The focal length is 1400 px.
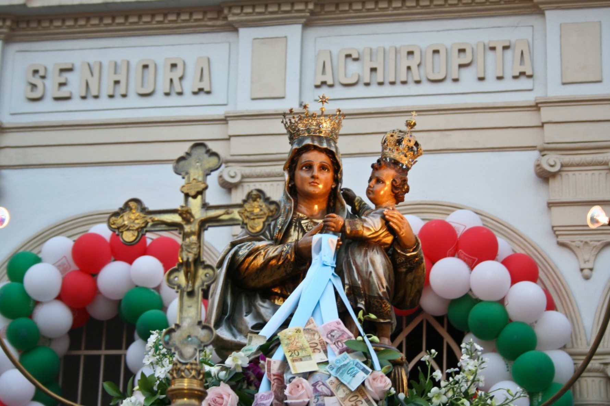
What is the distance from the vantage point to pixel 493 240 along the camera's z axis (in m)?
9.84

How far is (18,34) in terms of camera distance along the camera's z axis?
12484 millimetres

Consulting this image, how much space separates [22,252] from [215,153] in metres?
4.86

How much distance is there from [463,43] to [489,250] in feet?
7.98

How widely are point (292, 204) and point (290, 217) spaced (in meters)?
0.07

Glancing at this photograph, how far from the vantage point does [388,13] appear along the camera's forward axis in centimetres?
1182

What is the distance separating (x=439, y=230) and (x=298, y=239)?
328 cm

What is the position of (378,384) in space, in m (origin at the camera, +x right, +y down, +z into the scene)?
(0.30, 0.74, 5.66)

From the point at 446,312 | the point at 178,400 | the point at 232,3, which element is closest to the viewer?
the point at 178,400

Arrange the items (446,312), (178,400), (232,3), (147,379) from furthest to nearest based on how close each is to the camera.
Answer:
1. (232,3)
2. (446,312)
3. (147,379)
4. (178,400)

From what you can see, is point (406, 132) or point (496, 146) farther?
point (496, 146)

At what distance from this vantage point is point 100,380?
11.2m

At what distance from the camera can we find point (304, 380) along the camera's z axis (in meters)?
5.67

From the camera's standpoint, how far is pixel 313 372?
19.0ft

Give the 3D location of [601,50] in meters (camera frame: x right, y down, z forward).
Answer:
(2.39, -1.23, 11.26)

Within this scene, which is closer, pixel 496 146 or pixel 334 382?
pixel 334 382

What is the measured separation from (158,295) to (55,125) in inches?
102

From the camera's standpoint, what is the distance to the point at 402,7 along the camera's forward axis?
11789mm

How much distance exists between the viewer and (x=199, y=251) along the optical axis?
5738mm

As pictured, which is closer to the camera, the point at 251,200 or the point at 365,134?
the point at 251,200

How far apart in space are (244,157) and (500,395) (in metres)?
3.55

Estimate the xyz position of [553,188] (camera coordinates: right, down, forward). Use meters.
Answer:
(1.95, -0.11, 10.94)

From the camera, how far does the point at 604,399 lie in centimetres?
1025
